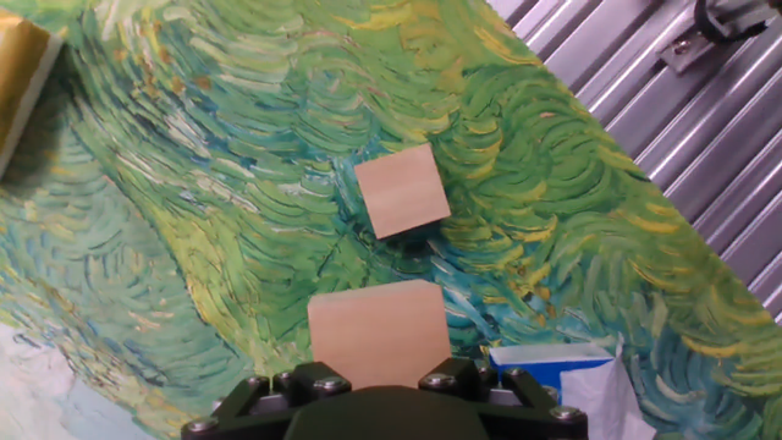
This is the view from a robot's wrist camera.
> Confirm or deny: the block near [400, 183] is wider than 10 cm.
no
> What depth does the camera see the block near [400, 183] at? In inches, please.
16.4 in
